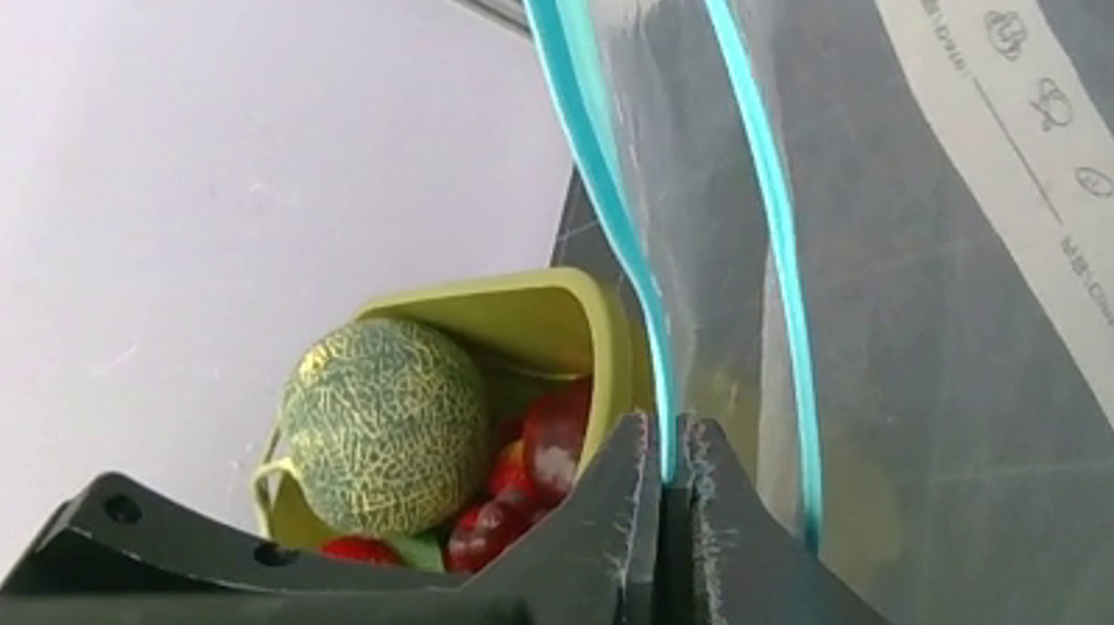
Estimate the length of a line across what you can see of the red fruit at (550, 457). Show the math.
Physical size ~ 5.5 cm
Opposite edges: (544, 497), (561, 389)
Size in pixels = sqrt((561 - 544)**2 + (497 - 389)**2) = 109 px
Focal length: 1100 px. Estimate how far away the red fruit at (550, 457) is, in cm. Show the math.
Distance from the camera = focal length * physical size / size in pixels = 1100 * 5.5 / 109 = 55.5 cm
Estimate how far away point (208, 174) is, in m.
0.78
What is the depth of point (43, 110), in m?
0.72
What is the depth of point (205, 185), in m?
0.78
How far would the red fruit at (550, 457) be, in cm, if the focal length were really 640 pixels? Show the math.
Distance from the camera = focal length * physical size / size in pixels = 640 * 5.5 / 109 = 32.3 cm
